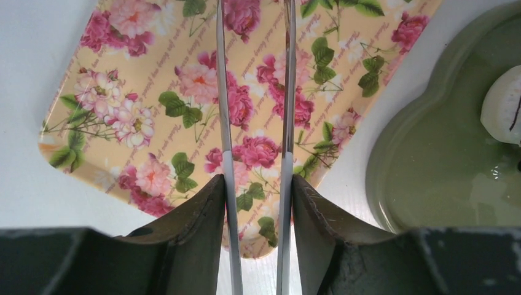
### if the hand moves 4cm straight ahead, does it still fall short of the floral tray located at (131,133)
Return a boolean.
True

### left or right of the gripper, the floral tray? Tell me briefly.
Easy: left.

